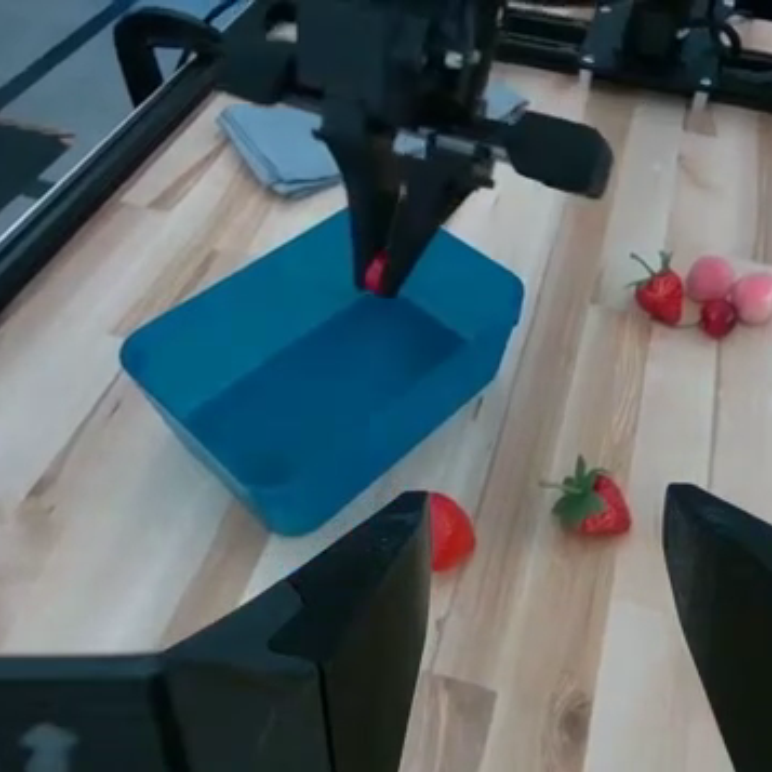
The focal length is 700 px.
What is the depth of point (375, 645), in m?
0.072
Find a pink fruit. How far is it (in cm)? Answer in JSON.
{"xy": [712, 271], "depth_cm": 47.0}
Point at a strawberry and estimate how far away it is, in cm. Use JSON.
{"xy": [591, 507], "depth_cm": 35.5}
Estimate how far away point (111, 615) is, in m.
0.331
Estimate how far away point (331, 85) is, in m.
0.275
